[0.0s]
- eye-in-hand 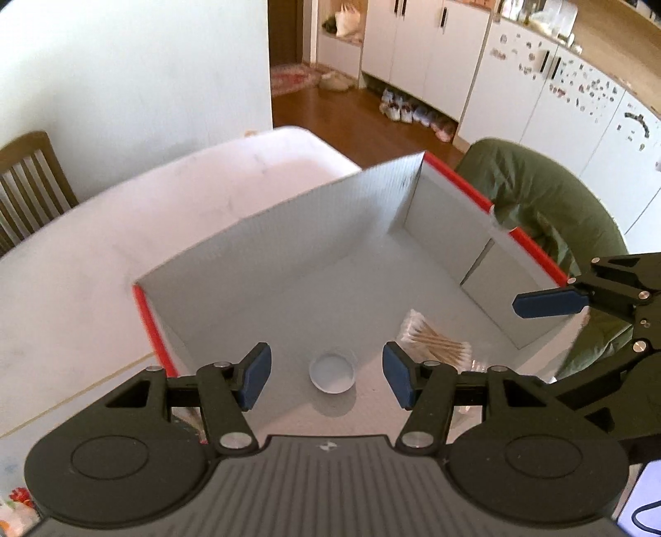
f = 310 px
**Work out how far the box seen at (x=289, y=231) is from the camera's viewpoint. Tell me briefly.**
23.4 cm, roughly.

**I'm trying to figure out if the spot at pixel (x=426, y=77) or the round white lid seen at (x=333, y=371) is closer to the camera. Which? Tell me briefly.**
The round white lid seen at (x=333, y=371) is in front.

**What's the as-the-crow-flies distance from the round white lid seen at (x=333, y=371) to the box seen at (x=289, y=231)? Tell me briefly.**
~11.6 cm

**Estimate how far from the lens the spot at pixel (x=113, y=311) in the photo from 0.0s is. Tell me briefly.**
It's 26.4 cm away.

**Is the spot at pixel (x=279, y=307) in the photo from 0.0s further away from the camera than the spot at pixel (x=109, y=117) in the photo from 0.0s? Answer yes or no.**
no

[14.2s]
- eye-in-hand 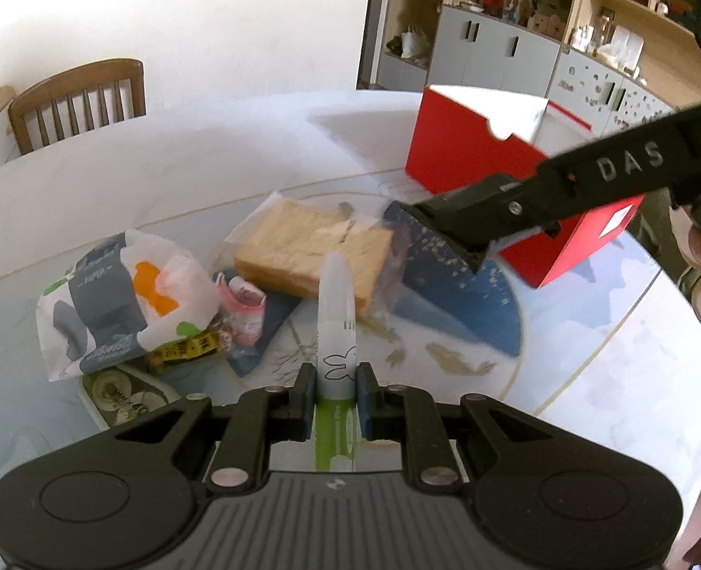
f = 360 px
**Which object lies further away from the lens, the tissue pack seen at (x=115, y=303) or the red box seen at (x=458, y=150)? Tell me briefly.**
The red box is the more distant one.

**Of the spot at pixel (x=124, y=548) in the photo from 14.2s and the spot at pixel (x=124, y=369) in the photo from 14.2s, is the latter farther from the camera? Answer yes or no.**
yes

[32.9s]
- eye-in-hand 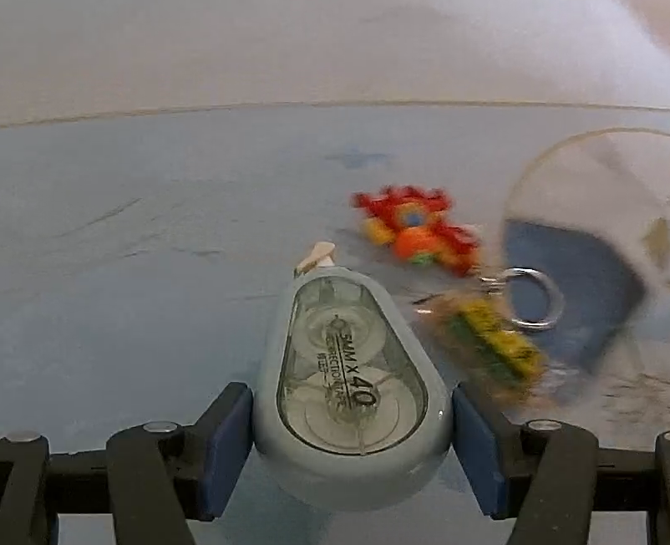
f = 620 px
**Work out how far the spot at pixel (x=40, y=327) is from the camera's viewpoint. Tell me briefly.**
Somewhere near 21.3 cm.

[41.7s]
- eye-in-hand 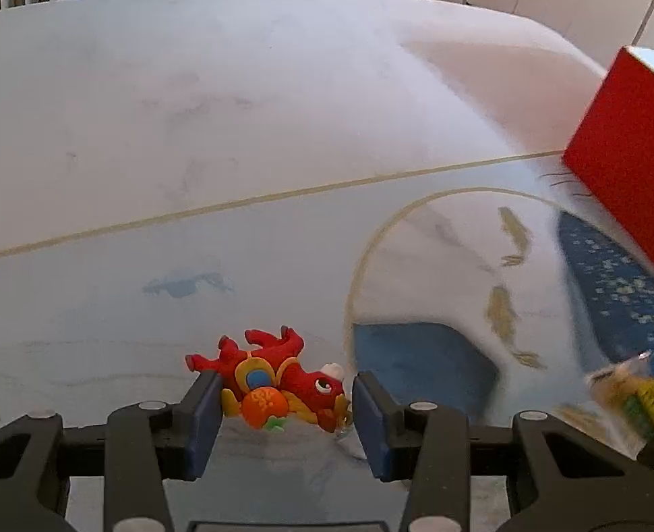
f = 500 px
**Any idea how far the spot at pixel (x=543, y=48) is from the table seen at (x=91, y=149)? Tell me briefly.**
It comes to 51.9 cm.

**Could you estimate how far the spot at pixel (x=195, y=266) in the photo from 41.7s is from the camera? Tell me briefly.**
Approximately 21.6 cm.

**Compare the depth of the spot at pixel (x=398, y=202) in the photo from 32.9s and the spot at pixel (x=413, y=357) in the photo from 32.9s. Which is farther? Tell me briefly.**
The spot at pixel (x=398, y=202) in the photo from 32.9s lies farther out.

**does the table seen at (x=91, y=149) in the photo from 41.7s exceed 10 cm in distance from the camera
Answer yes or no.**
yes

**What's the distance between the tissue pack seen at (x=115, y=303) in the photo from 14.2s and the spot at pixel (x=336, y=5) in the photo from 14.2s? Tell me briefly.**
I'd say 131.4 cm.

